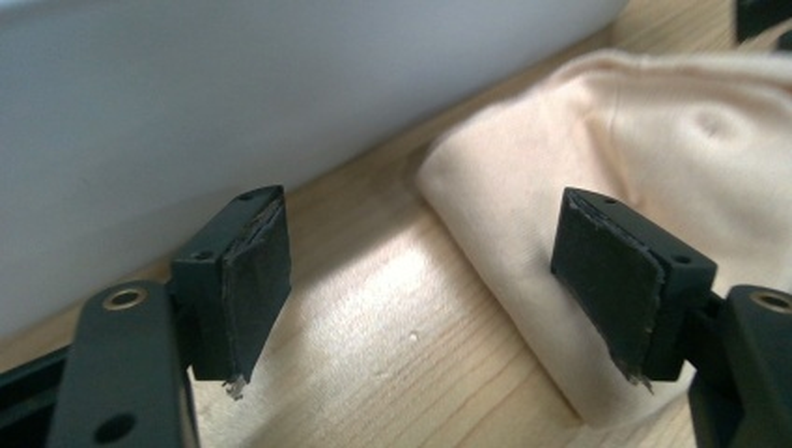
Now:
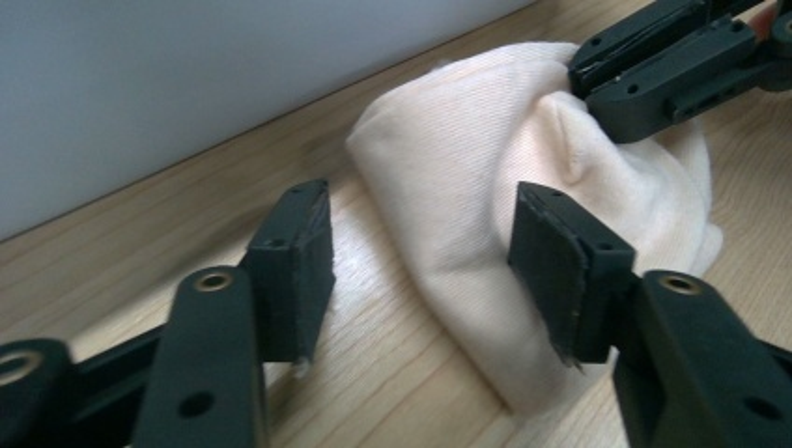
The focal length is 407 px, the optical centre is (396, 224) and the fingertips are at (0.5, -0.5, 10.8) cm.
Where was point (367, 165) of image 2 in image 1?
[433, 197]
